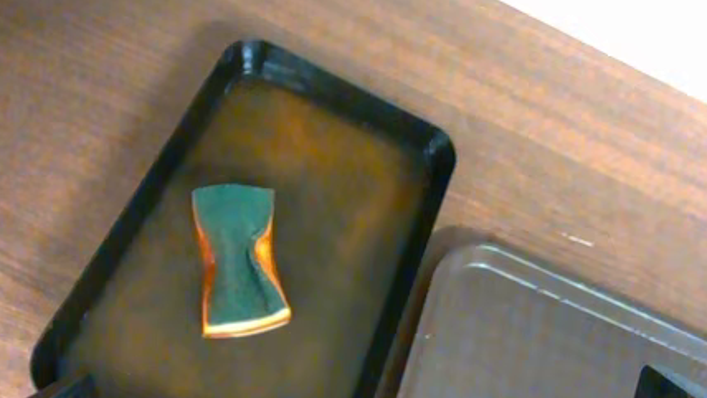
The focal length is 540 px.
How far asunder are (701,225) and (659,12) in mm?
207

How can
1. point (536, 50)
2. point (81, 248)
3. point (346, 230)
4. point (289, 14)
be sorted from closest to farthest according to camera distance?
point (81, 248) → point (346, 230) → point (289, 14) → point (536, 50)

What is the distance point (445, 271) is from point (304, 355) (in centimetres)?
12.5

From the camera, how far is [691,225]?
499mm

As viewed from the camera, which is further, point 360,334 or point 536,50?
point 536,50

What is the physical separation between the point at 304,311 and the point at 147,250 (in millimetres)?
113

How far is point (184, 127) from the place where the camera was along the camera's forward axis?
0.378m

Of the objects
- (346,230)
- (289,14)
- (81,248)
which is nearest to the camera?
(81,248)

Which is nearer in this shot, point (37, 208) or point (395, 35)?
point (37, 208)

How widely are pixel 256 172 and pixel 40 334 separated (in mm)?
174

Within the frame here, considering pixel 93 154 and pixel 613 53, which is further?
pixel 613 53

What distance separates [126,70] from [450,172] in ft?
0.841

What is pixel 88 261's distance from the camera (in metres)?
0.354

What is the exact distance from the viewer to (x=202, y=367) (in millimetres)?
344

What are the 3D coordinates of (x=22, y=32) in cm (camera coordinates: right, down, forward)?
(-24.3, -12.3, 40.2)

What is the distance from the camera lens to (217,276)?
0.342m

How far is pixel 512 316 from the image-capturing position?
0.414m

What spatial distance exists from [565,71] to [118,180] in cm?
42.2

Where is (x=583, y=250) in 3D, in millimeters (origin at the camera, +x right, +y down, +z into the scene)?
(200, 44, 457)

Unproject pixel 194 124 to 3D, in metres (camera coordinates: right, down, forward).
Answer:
(-0.115, -0.054, 0.393)

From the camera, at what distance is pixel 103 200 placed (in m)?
0.370

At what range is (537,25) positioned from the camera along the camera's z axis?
0.545 m

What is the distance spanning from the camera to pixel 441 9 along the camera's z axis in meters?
0.520
